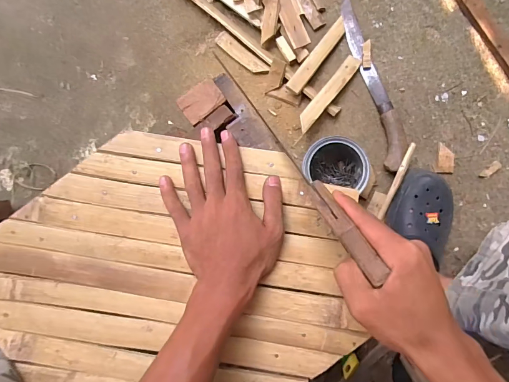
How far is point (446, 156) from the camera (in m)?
0.666
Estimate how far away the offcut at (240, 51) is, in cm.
69.9
